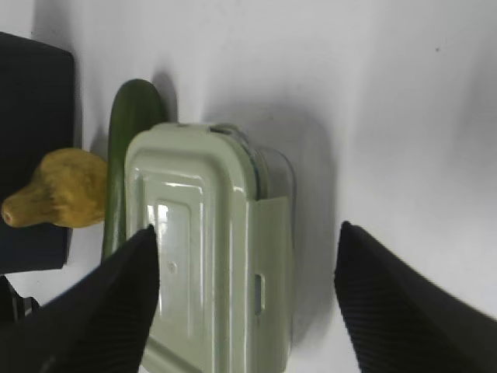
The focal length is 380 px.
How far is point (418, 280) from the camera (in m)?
0.087
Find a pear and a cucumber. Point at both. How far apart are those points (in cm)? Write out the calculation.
Pear: pixel (64, 193), depth ≈ 29.9 cm
Cucumber: pixel (138, 108), depth ≈ 26.3 cm
Difference in the image plane ≈ 9.1 cm
Depth difference = 29.9 - 26.3 = 3.6 cm
Total distance = sqrt(difference in the image plane^2 + depth difference^2) = sqrt(9.1^2 + 3.6^2) = 9.8 cm
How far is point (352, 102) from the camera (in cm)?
18.8
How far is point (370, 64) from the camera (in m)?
0.181
